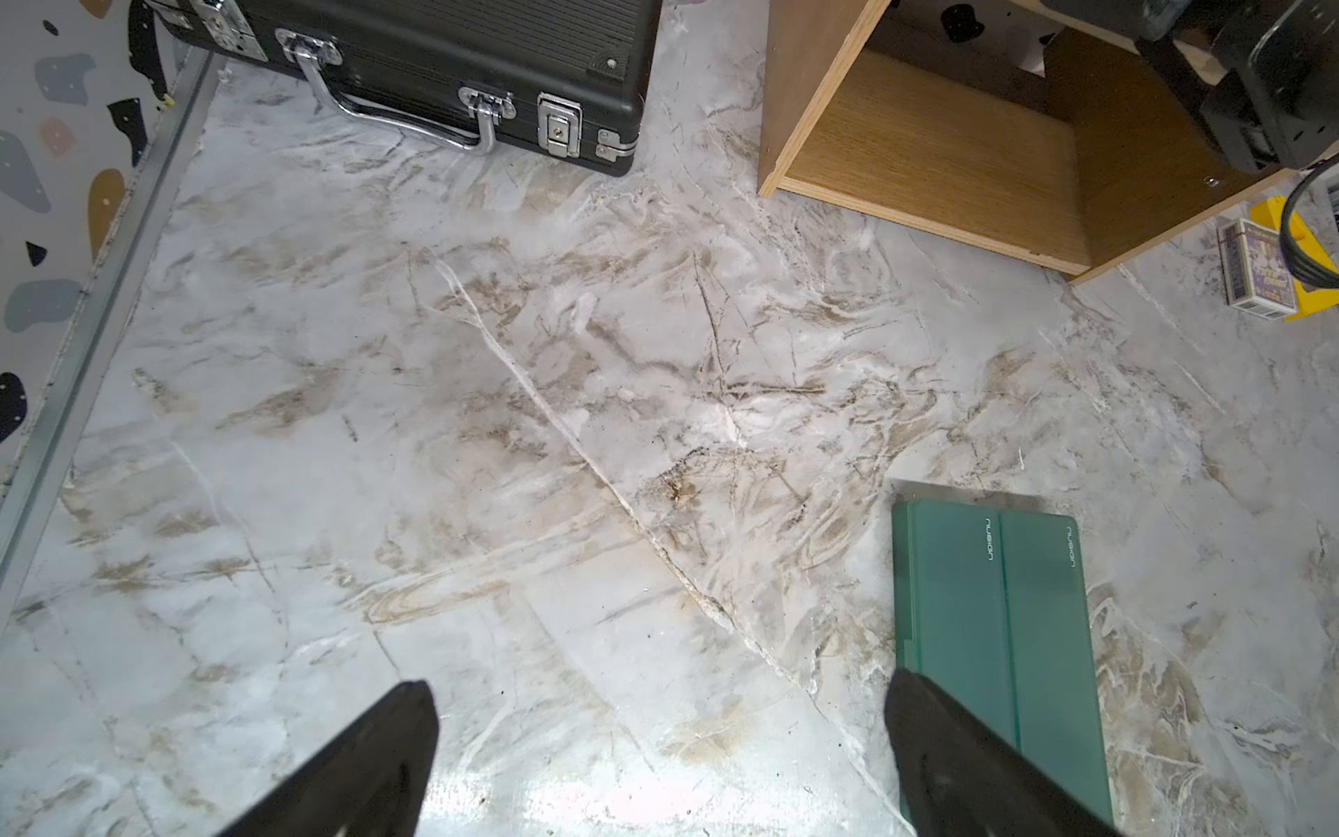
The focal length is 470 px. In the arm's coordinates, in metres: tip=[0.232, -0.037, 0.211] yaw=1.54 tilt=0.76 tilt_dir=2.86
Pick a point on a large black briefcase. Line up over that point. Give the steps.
Large black briefcase: at (532, 74)
Where the gripper would land: (583, 612)
Offset right in the image ≈ -0.048 m
Offset up in the image ≈ 0.291 m
Image right, in the arm's axes = (cos(yaw), sin(yaw)) = (cos(1.54), sin(1.54)) = (0.031, 1.000)
Image up, in the arm's axes = (-sin(yaw), cos(yaw)) = (-1.000, 0.031)
Move = offset right · image right + offset up · image up = -0.048 · (0.031, 1.000) + 0.291 · (-1.000, 0.031) = (-0.292, -0.039) m
New position = tip + move = (0.232, -0.037) + (-0.292, -0.039) = (-0.060, -0.076) m
Length of the move = √((-0.292)² + (-0.039)²) = 0.295 m
Lined up before the move (within 0.02 m)? 0.295 ≥ 0.02, so no
